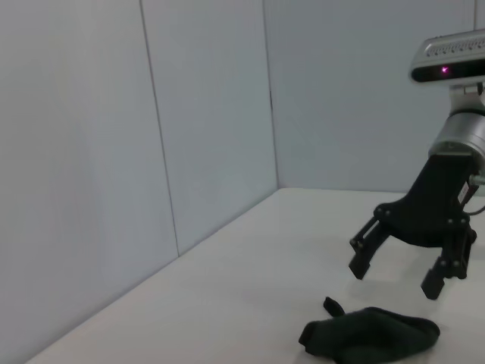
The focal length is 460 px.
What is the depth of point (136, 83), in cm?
62.6
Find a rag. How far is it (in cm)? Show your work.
Position in the image: (371, 337)
Endpoints: (306, 325), (427, 350)
Span in pixels = sqrt((427 - 306)^2 + (350 - 325)^2) = 124 px
Actual span ≈ 12.2 cm
Distance from the camera = focal length * actual span / span in pixels = 460 * 12.2 / 124 = 45.3 cm
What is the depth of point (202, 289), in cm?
62.6
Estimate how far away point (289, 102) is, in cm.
96.9
